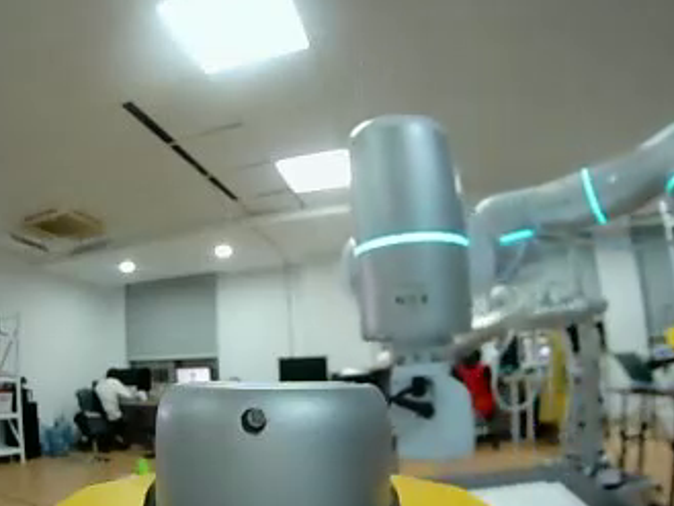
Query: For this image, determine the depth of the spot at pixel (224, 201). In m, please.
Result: around 3.95m
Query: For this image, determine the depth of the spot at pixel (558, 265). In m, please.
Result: around 4.60m
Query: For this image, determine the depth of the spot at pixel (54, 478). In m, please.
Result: around 2.99m
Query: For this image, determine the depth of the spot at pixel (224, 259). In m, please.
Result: around 5.16m
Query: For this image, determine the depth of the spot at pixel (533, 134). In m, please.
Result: around 3.15m
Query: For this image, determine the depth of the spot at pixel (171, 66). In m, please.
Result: around 2.15m
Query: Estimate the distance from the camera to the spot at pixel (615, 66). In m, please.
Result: around 2.28m
